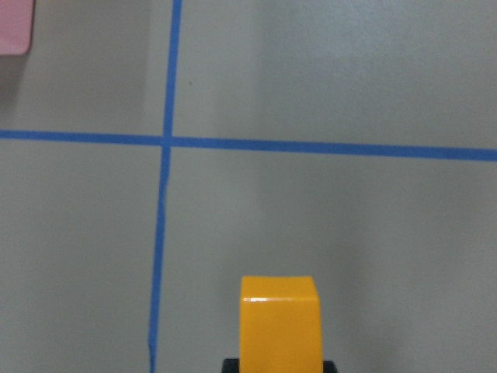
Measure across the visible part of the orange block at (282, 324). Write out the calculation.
True size ~ 3.3 cm
Edge pixels: (240, 324), (320, 324)
Size in the image = 320 - 240 = 80 px
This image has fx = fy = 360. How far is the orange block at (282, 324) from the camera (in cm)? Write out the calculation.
Distance from the camera = focal length * true size / size in the image = 360 * 3.3 / 80 = 14.8 cm
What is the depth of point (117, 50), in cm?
36.7
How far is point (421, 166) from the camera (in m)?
0.305
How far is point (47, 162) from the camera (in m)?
0.381
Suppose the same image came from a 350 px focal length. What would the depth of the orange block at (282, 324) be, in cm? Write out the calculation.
Distance from the camera = focal length * true size / size in the image = 350 * 3.3 / 80 = 14.4 cm
